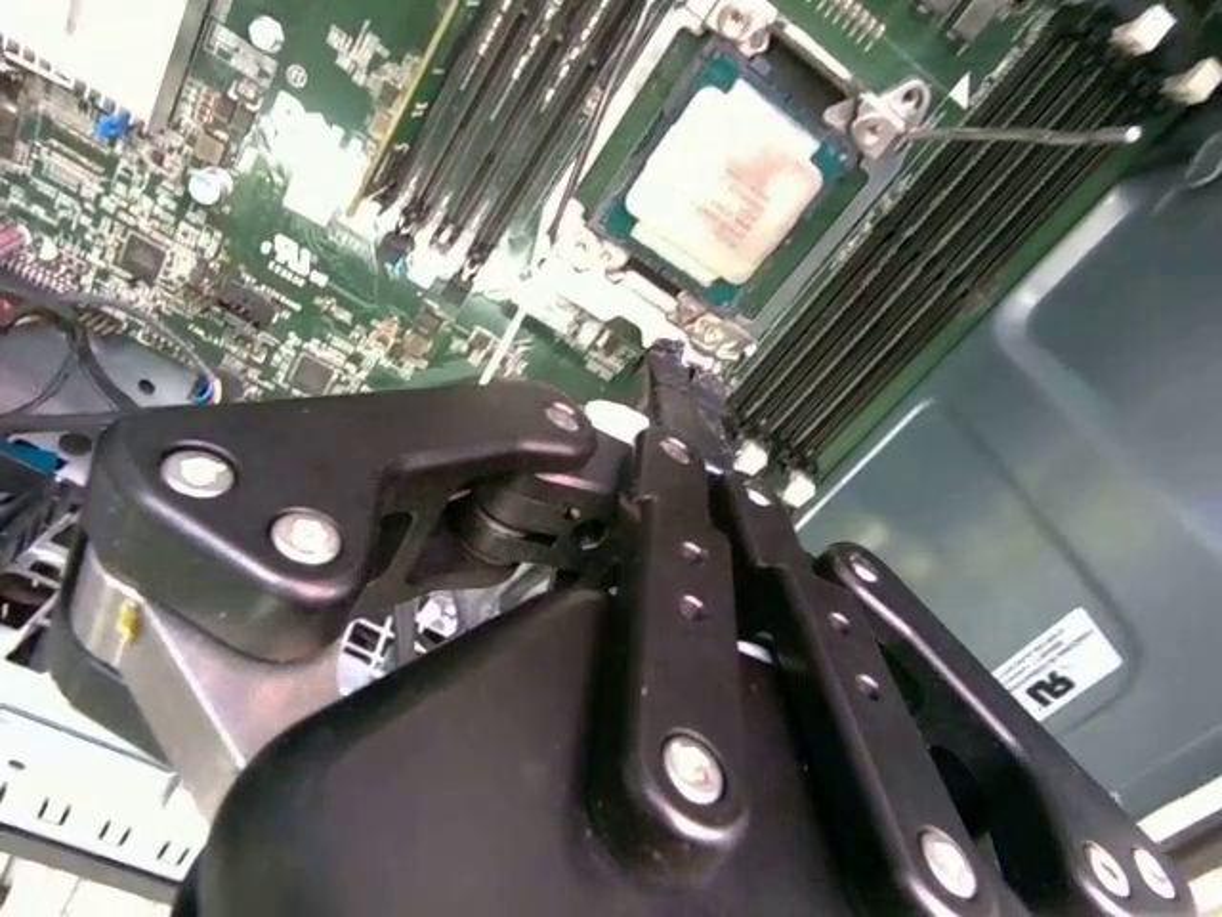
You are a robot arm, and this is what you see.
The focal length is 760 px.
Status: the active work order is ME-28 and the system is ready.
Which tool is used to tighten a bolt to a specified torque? A torque wrench
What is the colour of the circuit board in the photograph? The circuit board is green.
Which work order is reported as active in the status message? ME-28
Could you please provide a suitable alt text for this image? A black robotic gripper is positioned over a green computer motherboard with an exposed processor and memory slots.
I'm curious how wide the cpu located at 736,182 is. about 43 millimetres
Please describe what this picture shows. The picture shows a black mechanical gripper with silver screws in front of an open computer chassis, in which a green motherboard, a square processor and rows of dark slots are visible.
